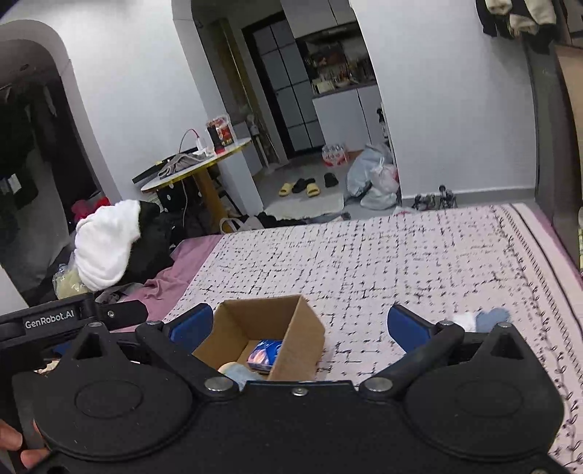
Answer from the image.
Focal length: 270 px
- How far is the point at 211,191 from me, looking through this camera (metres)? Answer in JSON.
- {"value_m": 1.23}
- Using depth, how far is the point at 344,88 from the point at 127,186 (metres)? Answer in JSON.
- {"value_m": 2.14}
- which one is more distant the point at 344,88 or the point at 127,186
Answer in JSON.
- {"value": "point at 344,88"}
